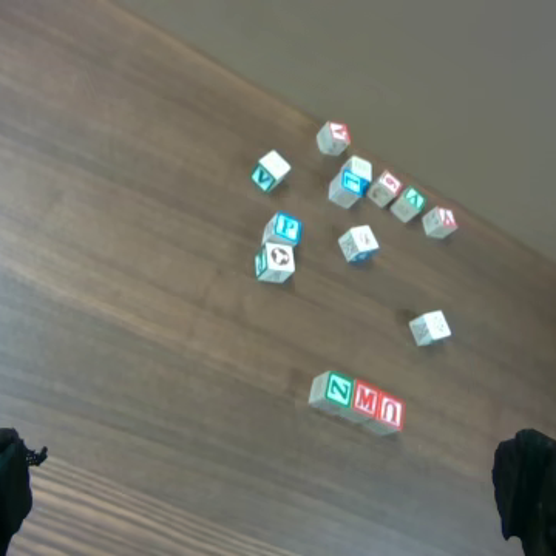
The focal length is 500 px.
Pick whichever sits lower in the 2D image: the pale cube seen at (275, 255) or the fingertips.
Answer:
The fingertips.
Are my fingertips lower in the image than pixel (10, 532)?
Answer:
No.
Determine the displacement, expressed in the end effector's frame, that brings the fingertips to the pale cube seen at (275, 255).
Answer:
0.5 centimetres right, 13.0 centimetres down, 39.7 centimetres forward.
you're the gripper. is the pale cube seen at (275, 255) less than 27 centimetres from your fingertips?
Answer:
No.
